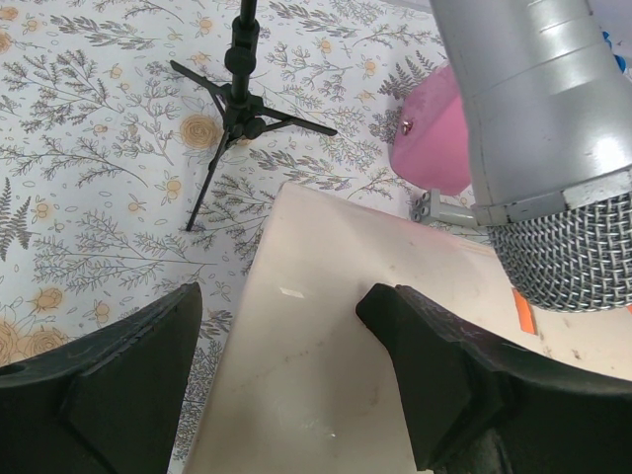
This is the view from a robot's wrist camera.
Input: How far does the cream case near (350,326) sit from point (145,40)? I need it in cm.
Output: approximately 43.2 cm
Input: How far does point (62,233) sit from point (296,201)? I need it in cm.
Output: approximately 28.8 cm
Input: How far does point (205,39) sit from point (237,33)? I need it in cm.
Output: approximately 20.5 cm
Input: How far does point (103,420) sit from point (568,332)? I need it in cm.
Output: approximately 16.5 cm
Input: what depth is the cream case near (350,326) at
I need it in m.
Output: approximately 0.147 m
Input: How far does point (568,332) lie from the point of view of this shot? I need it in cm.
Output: approximately 16.7 cm
